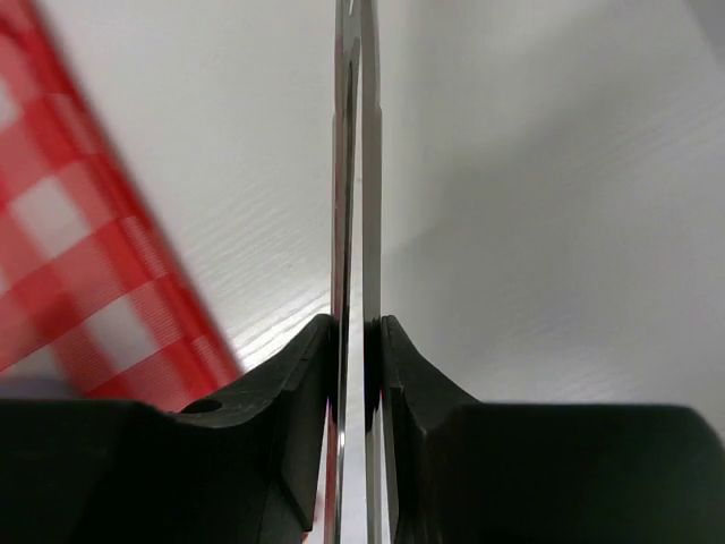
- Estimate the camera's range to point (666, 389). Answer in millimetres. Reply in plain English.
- The distance between the lens and point (666, 389) is 196 millimetres.
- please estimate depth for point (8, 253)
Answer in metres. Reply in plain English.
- The distance between the lens and point (8, 253) is 0.217 metres.
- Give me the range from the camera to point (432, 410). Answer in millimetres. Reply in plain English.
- Point (432, 410) sits 73 millimetres from the camera.
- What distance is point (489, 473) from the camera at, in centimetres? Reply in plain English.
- Point (489, 473) has a depth from the camera of 3.1 centimetres.
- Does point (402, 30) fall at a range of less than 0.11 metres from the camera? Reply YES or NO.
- NO.
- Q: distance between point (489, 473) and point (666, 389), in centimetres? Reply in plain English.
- distance from point (489, 473) to point (666, 389) is roughly 20.9 centimetres
